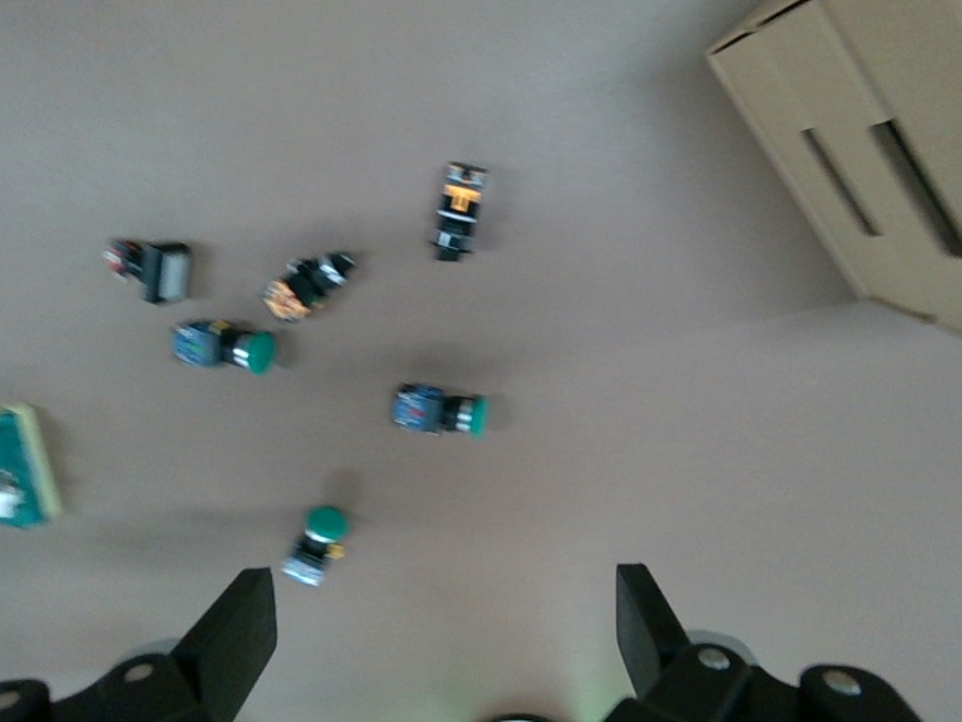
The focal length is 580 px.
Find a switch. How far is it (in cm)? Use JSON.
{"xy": [24, 465], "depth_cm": 55.5}
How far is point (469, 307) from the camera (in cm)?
50.5
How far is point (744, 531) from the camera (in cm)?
56.3
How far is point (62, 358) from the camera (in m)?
0.54
